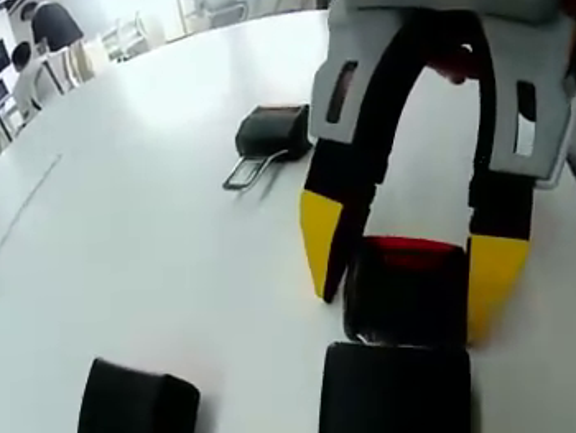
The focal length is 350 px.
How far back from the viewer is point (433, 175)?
8.11 inches

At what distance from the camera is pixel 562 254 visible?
0.147 meters

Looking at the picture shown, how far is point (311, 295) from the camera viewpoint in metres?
0.162

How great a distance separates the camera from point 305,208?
0.151m

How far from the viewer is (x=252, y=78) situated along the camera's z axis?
0.380 metres

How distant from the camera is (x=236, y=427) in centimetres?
12.6

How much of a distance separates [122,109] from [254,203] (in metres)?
0.348

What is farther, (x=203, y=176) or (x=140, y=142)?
(x=140, y=142)

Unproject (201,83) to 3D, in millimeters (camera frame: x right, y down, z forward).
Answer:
(-116, -171, 413)

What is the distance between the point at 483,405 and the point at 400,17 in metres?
0.161

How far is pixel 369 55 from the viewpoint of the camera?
12.9 cm

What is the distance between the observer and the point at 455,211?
181 millimetres

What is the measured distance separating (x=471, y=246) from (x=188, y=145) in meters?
0.252

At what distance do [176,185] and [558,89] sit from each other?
0.241 meters

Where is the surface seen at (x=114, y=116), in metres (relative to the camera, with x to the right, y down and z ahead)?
(-0.247, -0.151, 0.434)

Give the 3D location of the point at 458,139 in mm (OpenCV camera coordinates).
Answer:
(119, -62, 231)

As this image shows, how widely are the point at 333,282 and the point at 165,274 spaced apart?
10.3cm

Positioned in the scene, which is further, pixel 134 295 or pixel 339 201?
pixel 134 295

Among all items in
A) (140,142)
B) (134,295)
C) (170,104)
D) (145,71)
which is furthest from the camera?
(145,71)

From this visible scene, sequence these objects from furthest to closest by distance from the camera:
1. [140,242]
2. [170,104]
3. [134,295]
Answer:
[170,104]
[140,242]
[134,295]

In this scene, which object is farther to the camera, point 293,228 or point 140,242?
point 140,242

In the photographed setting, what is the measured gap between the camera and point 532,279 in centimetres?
14.1

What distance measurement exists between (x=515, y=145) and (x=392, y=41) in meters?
0.062
